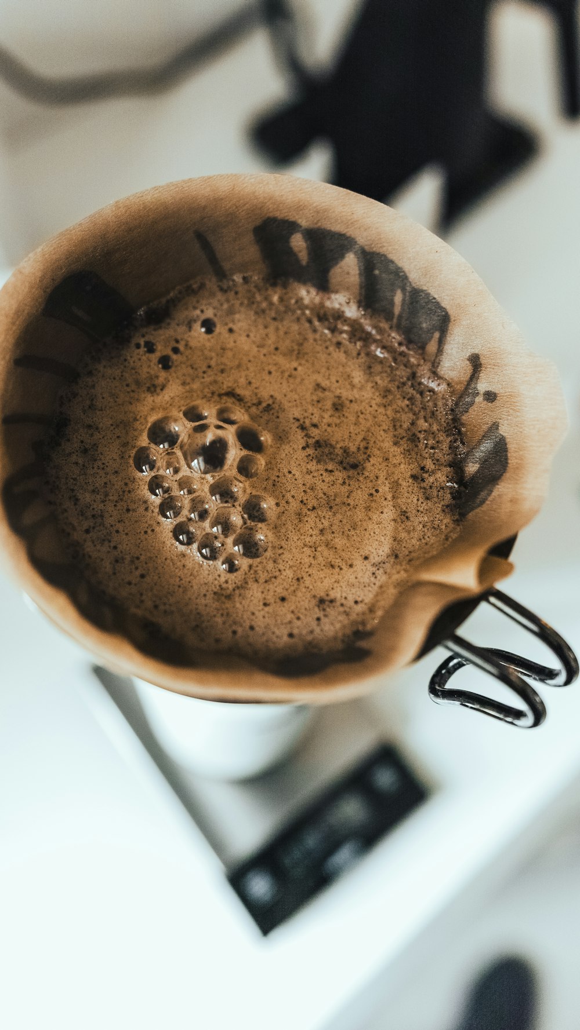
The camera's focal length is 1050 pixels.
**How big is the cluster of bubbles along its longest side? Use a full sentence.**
At its longest, the cluster of bubbles measures roughly 37 millimetres.

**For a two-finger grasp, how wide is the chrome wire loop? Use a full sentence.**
From the image, the width of the chrome wire loop is estimated at 29 millimetres.

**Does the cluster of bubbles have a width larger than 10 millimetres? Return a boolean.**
true

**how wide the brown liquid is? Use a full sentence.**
The physical width of the brown liquid comes out to 90 millimetres.

